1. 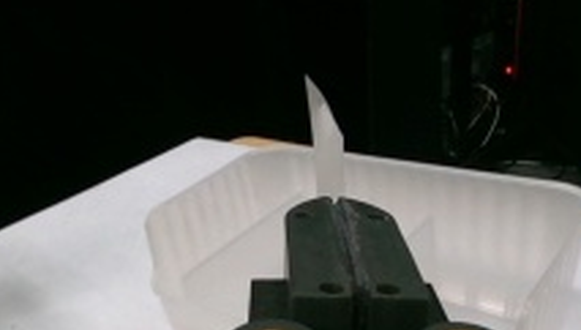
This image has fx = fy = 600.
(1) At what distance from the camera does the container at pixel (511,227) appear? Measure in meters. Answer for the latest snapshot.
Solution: 0.347 m or so.
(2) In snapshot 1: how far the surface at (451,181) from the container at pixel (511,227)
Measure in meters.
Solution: Just about 0.044 m.
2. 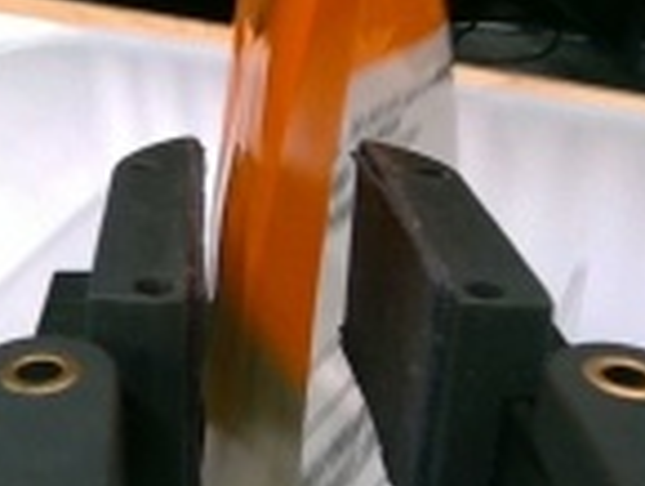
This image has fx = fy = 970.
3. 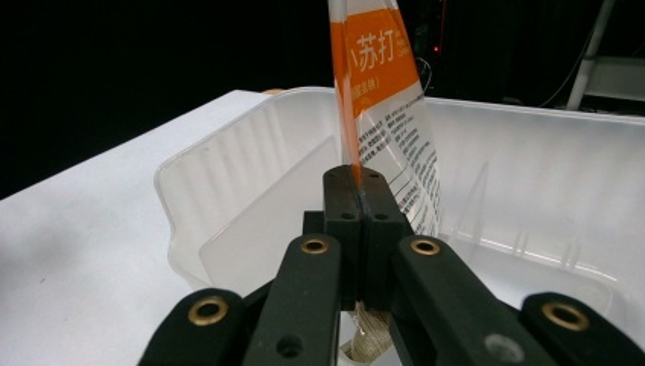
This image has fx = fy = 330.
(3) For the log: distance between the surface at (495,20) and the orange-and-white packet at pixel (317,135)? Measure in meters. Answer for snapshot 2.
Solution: roughly 1.918 m
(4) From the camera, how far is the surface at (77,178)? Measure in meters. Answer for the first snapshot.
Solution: I'd estimate 1.209 m.
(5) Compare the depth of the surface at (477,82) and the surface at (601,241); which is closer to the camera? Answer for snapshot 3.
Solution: The surface at (601,241) is nearer the lens.
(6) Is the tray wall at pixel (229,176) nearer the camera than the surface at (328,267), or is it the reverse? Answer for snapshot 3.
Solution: The surface at (328,267) is closer to the camera.
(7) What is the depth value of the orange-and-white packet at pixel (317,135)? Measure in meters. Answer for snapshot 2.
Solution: Depth: 0.089 m.
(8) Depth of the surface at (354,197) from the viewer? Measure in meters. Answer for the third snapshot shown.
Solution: 0.094 m, roughly.
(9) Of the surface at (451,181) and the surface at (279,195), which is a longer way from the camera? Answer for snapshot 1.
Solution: The surface at (279,195), I'd say.
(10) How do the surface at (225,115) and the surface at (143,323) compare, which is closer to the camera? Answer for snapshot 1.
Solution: Going with the surface at (143,323).
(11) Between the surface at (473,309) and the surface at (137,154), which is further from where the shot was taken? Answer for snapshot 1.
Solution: Farther: the surface at (137,154)
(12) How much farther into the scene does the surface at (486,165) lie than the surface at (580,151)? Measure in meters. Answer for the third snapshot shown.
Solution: 0.027 m farther.
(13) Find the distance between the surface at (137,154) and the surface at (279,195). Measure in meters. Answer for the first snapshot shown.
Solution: Estimated: 0.951 m.
